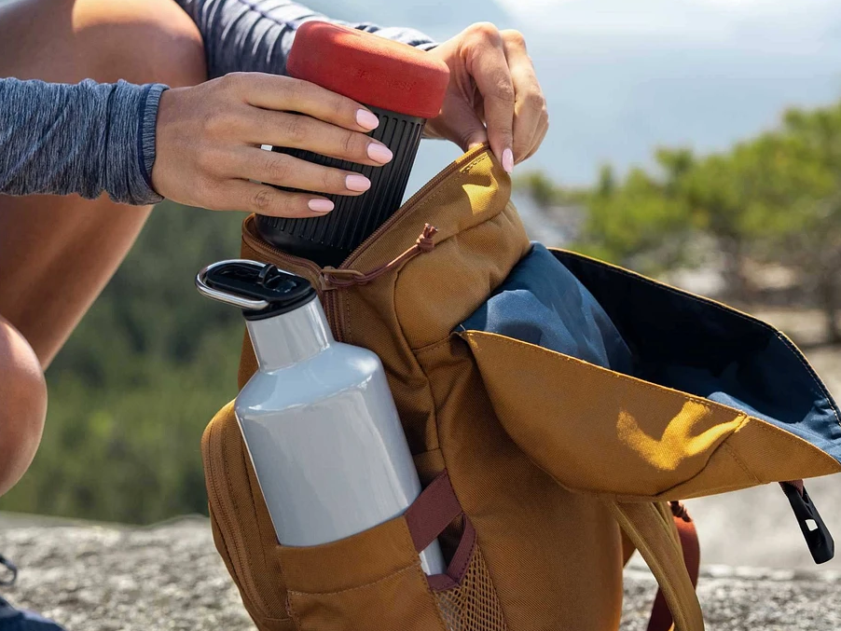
What's the depth of the backpack roll-top flap in this frame? Report lengths in cm. A rough figure will do. Leave out the unit. Answer: 85
